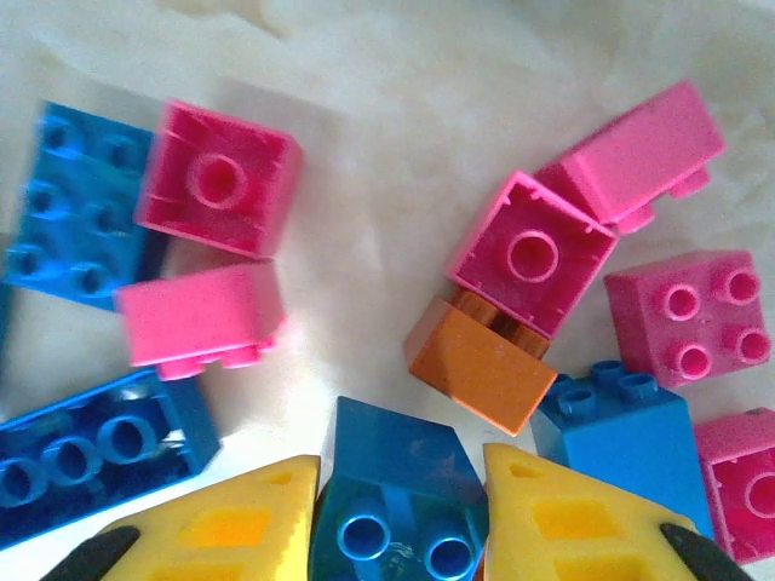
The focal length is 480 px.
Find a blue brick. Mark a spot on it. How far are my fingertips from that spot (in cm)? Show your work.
Where the fingertips would meet: pixel (390, 475), depth ≈ 9.3 cm
Blue brick: pixel (79, 248), depth ≈ 12.1 cm
Forward = object depth - fingertip depth = 12.1 - 9.3 = 2.8 cm
Right of the fingertips ≈ -7.9 cm
Down from the fingertips ≈ -4.7 cm
Total distance = √(forward² + right² + down²) = √(2.8² + (-7.9)² + (-4.7)²) = 9.6 cm
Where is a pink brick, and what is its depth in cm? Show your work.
Pixel: (687, 309)
Opposite edges: (673, 257), (706, 377)
Span in pixels = √((706 - 673)² + (377 - 257)²) = 124 px
Actual span ≈ 3.3 cm
Distance = focal length × actual span / span in pixels = 480 × 3.3 / 124 = 12.8 cm
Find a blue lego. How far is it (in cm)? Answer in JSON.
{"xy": [402, 507], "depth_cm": 7.6}
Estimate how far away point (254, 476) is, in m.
0.078
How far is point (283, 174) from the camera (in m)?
0.118
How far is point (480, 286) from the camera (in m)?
0.120
